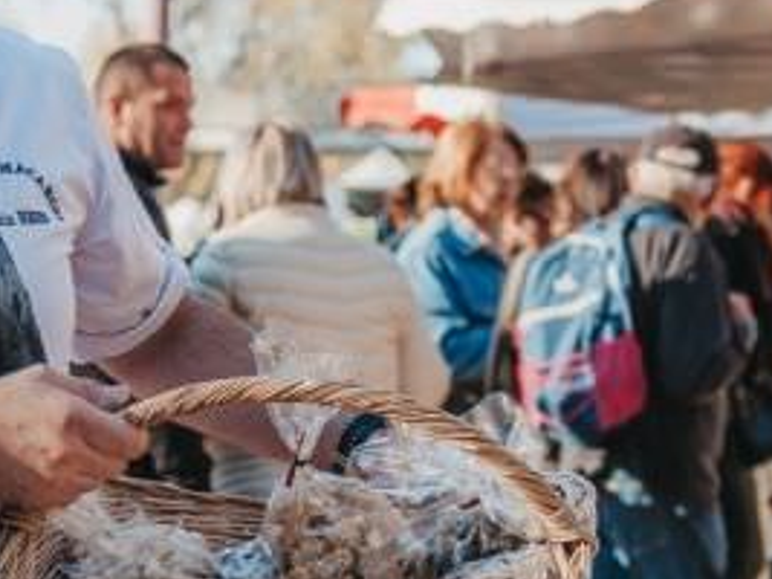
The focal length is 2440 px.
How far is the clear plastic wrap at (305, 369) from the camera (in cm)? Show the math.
Edge pixels: (277, 327), (311, 460)
True span ~ 14.0 cm
Span in the image = sqrt((311 - 277)**2 + (460 - 327)**2) = 137 px
Distance = focal length * true span / span in the image = 2440 * 14.0 / 137 = 249.3 cm
